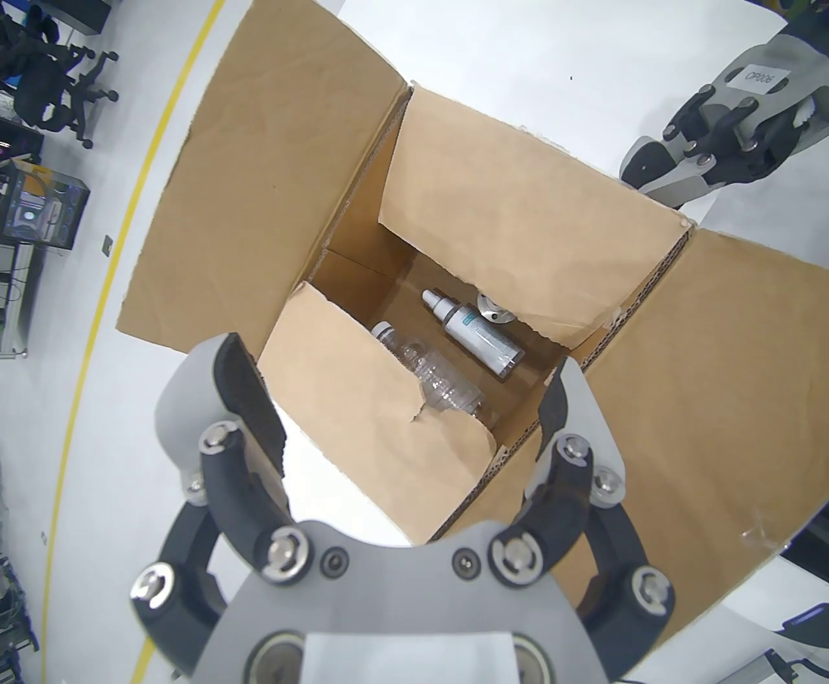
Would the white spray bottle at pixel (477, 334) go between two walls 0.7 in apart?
Nope.
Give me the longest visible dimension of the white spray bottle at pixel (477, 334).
~5 in.
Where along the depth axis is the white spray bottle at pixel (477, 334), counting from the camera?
~14 in.
